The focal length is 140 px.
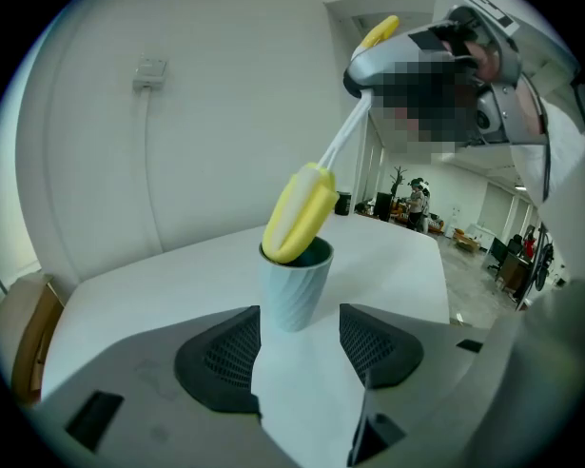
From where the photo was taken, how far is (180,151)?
31.3 cm

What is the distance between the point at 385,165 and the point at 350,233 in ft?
14.74

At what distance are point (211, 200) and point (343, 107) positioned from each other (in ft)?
3.97

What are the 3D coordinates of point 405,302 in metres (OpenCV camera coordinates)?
(0.206, 0.127, 0.204)

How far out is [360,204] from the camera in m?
2.94

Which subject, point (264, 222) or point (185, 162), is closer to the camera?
point (185, 162)

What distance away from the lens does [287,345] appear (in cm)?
15.3

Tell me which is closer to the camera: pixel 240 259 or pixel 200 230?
pixel 240 259

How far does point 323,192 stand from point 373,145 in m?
3.71

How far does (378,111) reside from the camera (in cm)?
190.8

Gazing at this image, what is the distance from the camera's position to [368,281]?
10.47 inches

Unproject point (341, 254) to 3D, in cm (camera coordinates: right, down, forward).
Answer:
(13.0, 5.4, 36.4)

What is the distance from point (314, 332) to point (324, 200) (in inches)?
6.77

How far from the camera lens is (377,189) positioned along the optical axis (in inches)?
157.82

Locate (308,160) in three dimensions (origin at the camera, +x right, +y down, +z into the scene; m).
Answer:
(0.087, -0.410, 0.745)

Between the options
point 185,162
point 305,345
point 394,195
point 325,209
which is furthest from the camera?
point 394,195

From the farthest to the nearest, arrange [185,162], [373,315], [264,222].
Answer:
[264,222] → [185,162] → [373,315]

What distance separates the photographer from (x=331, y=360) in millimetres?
134

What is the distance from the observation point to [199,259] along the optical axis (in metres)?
0.32

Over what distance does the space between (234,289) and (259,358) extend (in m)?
0.13

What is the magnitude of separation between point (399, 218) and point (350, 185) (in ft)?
8.74

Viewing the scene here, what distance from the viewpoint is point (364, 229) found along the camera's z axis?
543 millimetres

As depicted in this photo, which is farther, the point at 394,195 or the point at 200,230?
the point at 394,195
